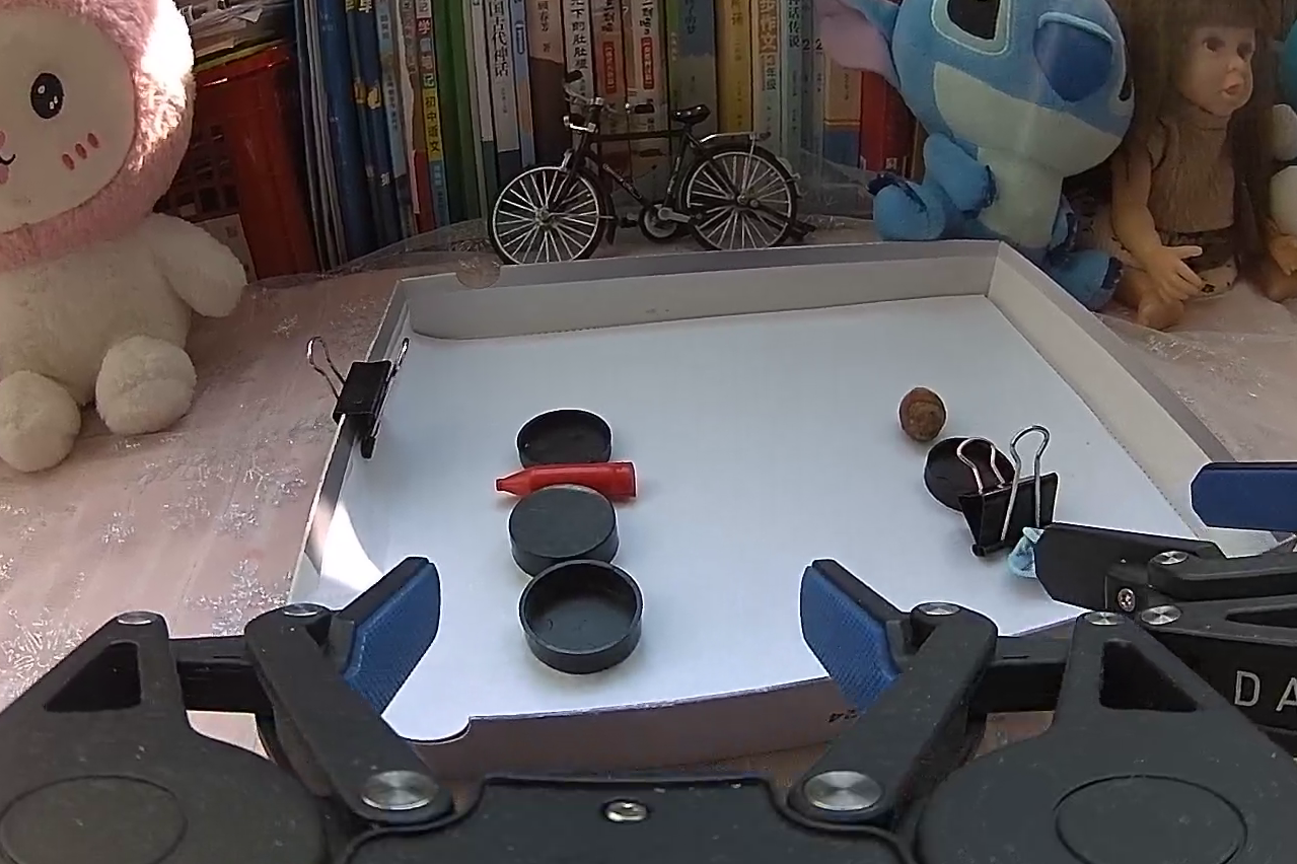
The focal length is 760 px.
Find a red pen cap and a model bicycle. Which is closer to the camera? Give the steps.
Red pen cap: at (570, 480), depth ~ 24.7 cm
Model bicycle: at (646, 186), depth ~ 43.2 cm
Comparison: 24.7 < 43.2
Answer: red pen cap
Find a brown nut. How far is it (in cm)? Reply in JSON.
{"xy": [922, 414], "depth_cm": 26.5}
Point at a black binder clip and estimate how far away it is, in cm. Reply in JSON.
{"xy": [1008, 500], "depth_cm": 21.7}
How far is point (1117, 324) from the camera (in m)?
0.336
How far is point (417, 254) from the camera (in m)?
0.419
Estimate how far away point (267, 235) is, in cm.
39.3
